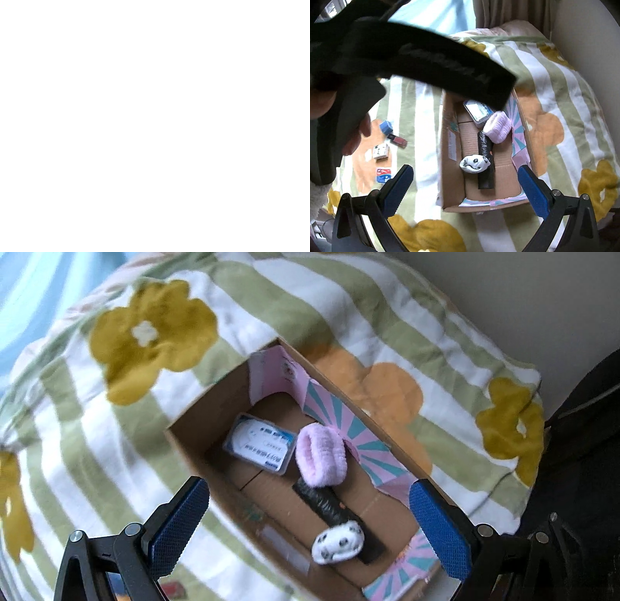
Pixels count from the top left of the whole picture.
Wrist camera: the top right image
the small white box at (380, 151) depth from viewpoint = 31.4 cm
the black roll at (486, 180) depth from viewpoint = 23.9 cm
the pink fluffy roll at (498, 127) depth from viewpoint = 27.0 cm
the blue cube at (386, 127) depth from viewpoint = 34.9 cm
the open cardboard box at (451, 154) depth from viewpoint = 23.6 cm
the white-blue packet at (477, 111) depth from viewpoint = 31.3 cm
